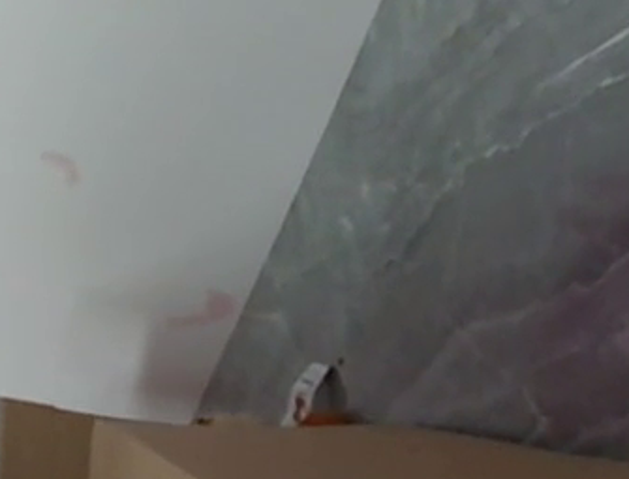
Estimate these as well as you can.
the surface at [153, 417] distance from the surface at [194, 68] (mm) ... 423
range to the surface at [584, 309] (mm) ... 313
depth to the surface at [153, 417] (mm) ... 824
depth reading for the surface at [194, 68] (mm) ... 553
